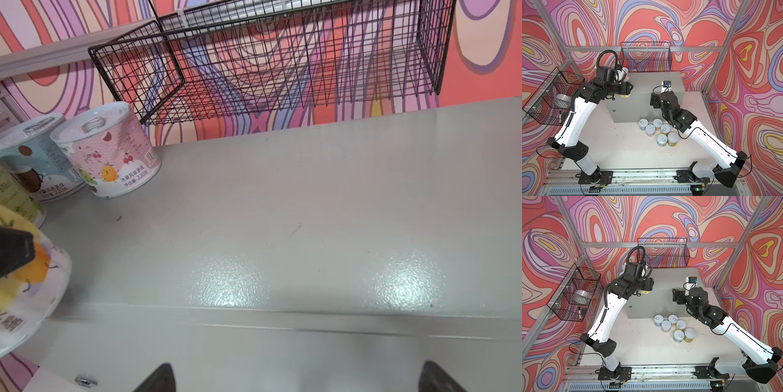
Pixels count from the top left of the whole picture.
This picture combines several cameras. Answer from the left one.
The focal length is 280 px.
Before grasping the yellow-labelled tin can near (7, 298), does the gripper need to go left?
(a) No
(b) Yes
b
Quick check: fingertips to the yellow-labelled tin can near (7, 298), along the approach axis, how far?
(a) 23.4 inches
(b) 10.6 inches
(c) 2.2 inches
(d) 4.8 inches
c
